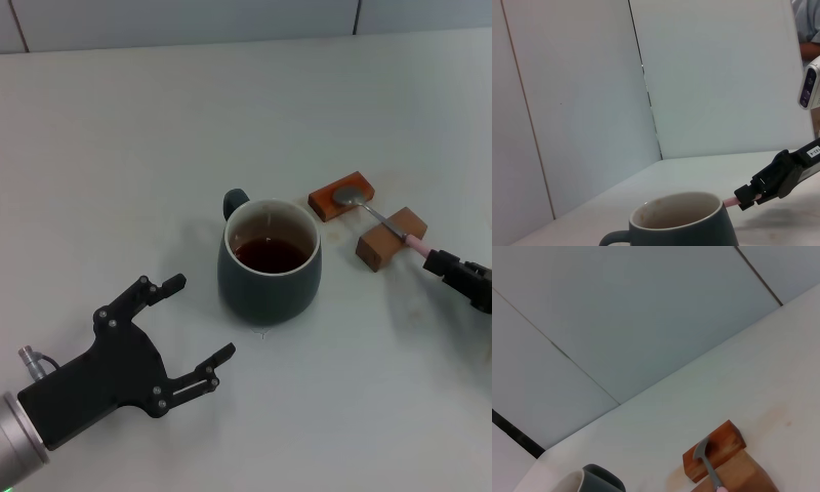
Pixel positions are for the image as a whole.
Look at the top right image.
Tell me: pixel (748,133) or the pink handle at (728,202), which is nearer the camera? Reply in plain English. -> Between pixel (748,133) and the pink handle at (728,202), the one more in the foreground is the pink handle at (728,202).
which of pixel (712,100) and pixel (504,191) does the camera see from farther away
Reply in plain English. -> From the camera's viewpoint, the farther of pixel (712,100) and pixel (504,191) is pixel (712,100).
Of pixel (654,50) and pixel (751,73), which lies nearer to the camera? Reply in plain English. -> From the camera's viewpoint, the closer of pixel (654,50) and pixel (751,73) is pixel (751,73).
